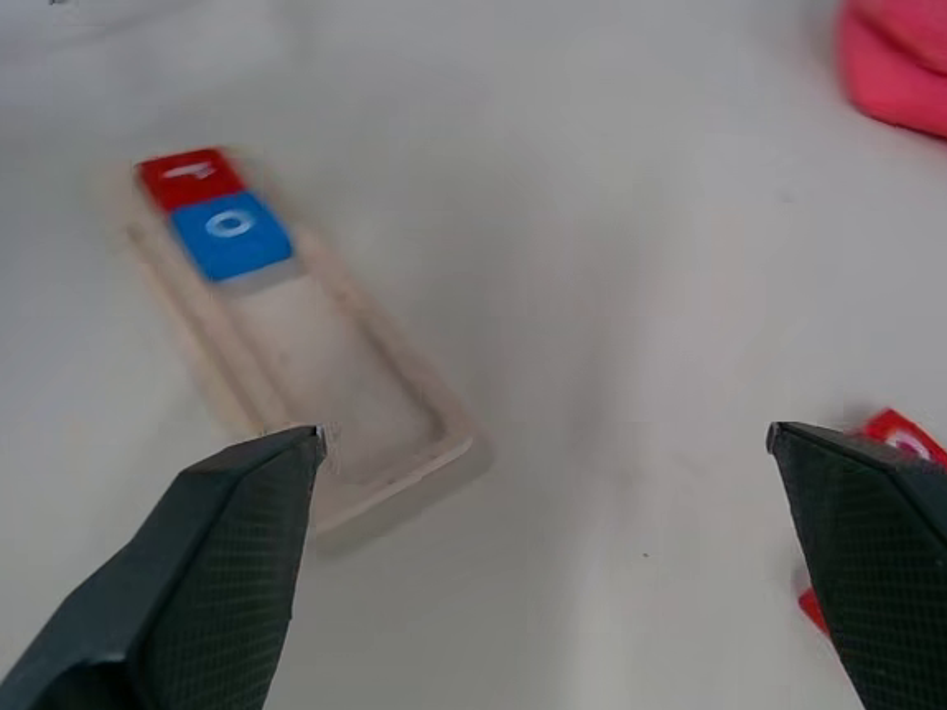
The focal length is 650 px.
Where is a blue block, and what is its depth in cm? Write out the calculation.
Position in the image: (233, 238)
Edges: (187, 249), (275, 220)
Span in the image = √((275 - 187)² + (249 - 220)²) = 93 px
Physical span ≈ 3.3 cm
Distance = focal length × physical span / span in the image = 650 × 3.3 / 93 = 23.1 cm
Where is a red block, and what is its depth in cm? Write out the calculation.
Position in the image: (195, 177)
Edges: (146, 189), (229, 166)
Span in the image = √((229 - 146)² + (189 - 166)²) = 86 px
Physical span ≈ 3.3 cm
Distance = focal length × physical span / span in the image = 650 × 3.3 / 86 = 24.9 cm
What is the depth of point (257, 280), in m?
0.24
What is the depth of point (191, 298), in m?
0.23
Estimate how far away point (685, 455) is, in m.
0.21
